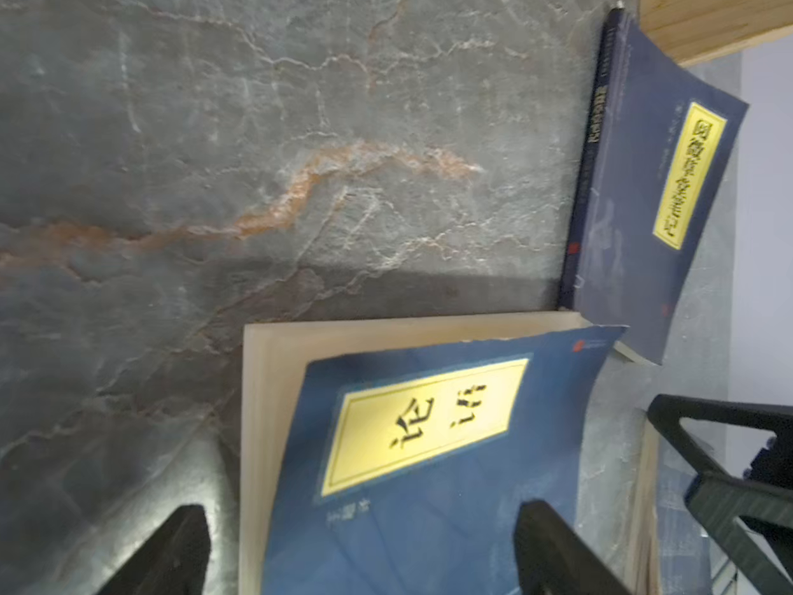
### If someone pokes the right side of the narrow yellow label at (403, 422) from the camera's perspective, does it slide farther or closer with respect to the dark navy book at (661, 120)?
Farther.

### Would moving the dark navy book at (661, 120) rightward in the camera view bring it horizontally closer to the narrow yellow label at (403, 422)?
No.

### Suppose the lens is sharp at the distance of the dark navy book at (661, 120). Is the narrow yellow label at (403, 422) blurry from being behind the focus or in front of the focus?
In front of the focus.

### In a coordinate system for this image where y increases upward, would the narrow yellow label at (403, 422) get a lower y value than the dark navy book at (661, 120)?
Yes.

